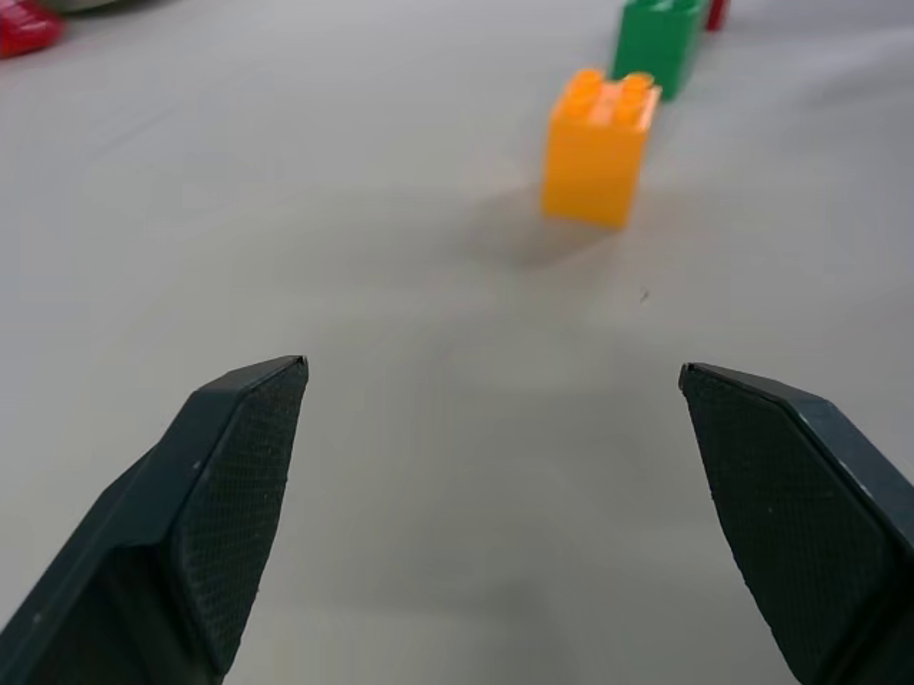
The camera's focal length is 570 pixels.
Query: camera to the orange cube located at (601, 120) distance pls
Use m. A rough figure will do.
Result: 0.18 m
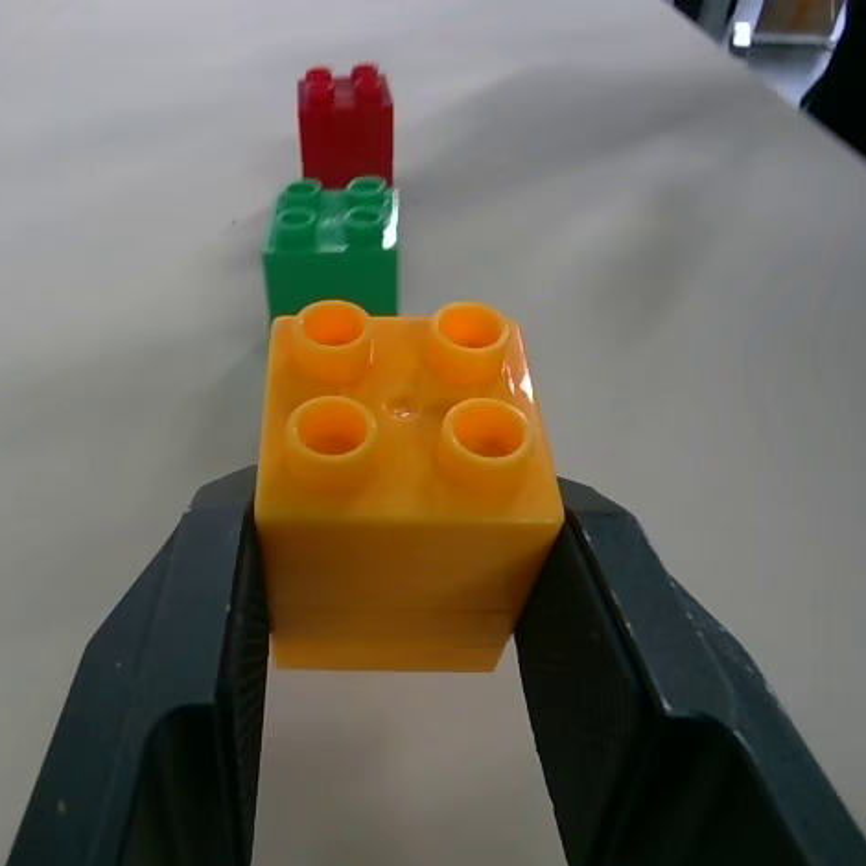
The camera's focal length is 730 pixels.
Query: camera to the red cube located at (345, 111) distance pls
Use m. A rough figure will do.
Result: 0.24 m
